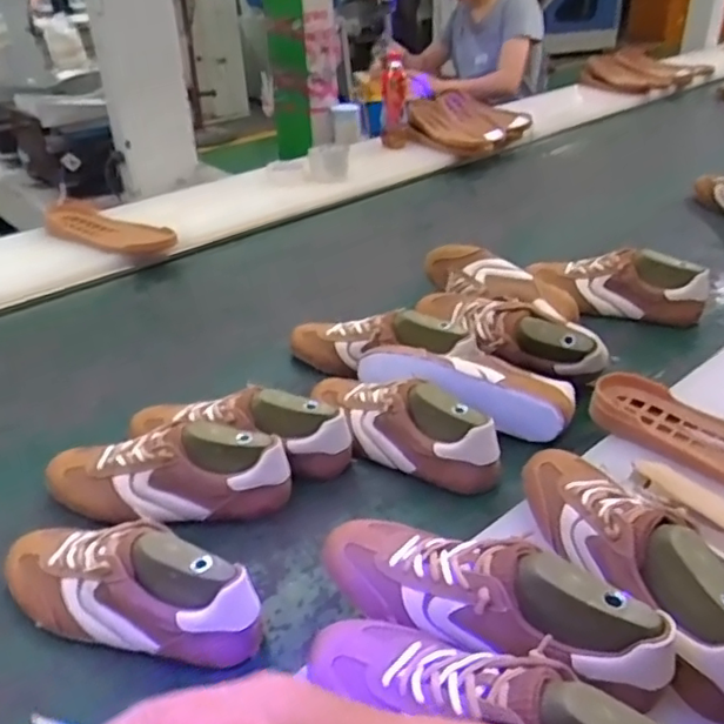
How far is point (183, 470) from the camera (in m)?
0.706
